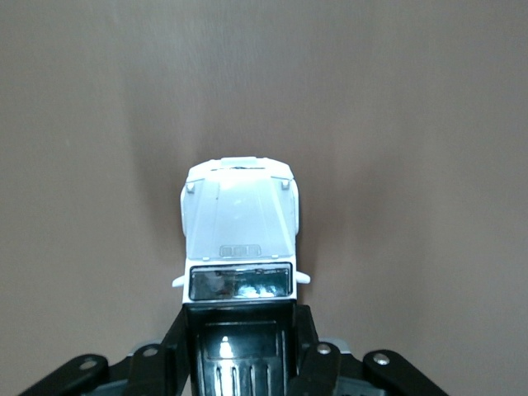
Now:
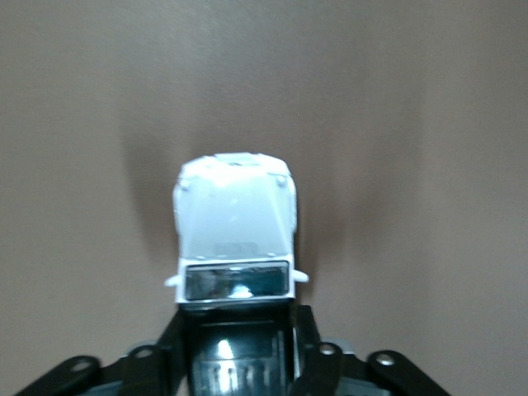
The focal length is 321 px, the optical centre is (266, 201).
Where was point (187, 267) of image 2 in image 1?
moved
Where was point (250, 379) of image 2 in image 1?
moved
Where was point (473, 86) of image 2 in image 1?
out of view
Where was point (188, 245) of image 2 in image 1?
moved
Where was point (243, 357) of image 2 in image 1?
moved
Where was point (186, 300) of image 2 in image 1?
moved
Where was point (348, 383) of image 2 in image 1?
on the gripper
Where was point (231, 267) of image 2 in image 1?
moved
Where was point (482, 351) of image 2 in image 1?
out of view
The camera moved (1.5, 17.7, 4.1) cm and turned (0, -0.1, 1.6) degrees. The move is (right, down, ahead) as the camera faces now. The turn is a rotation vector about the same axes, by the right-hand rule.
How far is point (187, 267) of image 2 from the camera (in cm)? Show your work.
In image 1: it moved, so can't triangulate
Depth ≈ 13.0 cm
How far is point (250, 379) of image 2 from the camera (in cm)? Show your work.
In image 1: it moved, so can't triangulate
Depth ≈ 12.2 cm
